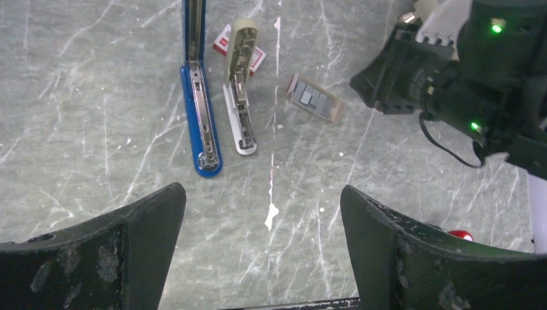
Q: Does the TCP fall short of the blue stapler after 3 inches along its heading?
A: yes
